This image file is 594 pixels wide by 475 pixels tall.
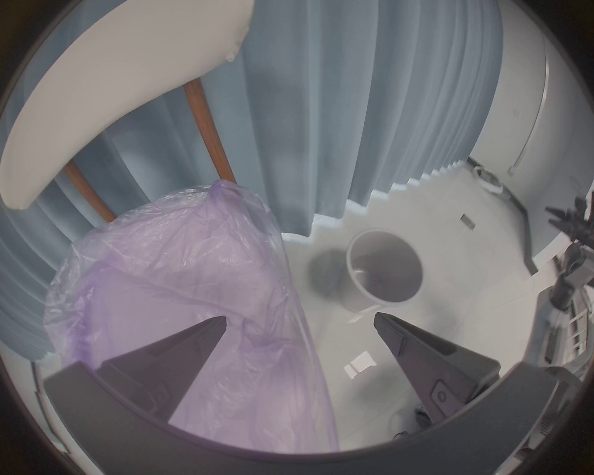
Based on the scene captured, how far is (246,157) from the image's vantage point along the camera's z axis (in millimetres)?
388

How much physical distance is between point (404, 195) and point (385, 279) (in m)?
0.642

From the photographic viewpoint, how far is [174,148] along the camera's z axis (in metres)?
0.298

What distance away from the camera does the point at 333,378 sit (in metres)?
0.394

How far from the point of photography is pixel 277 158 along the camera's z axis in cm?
40.1

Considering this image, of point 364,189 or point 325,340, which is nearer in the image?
point 325,340

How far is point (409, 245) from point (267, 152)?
47.4cm

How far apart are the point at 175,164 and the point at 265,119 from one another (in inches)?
9.74

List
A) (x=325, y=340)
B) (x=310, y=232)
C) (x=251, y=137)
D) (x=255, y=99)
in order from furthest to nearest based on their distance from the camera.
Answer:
(x=310, y=232) > (x=325, y=340) > (x=251, y=137) > (x=255, y=99)

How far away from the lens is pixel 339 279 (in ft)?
1.830

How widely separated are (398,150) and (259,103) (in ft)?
2.161

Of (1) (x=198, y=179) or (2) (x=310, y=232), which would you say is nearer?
(1) (x=198, y=179)

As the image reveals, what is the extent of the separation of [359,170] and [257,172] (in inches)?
17.11

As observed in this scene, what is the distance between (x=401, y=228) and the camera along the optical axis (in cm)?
72.4

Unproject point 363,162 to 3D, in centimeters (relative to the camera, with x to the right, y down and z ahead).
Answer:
(27.2, -31.3, 59.4)

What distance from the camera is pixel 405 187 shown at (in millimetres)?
914

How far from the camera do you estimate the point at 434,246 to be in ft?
2.144

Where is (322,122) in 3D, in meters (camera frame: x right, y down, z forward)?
(0.074, -0.333, 0.394)

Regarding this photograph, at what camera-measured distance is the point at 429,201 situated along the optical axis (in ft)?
2.768

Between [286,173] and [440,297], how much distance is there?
0.775m

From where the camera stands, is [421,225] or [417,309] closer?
[417,309]

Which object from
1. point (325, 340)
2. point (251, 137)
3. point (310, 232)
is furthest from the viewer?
point (310, 232)

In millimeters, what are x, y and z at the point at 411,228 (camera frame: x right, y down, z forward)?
(598, -50, 722)
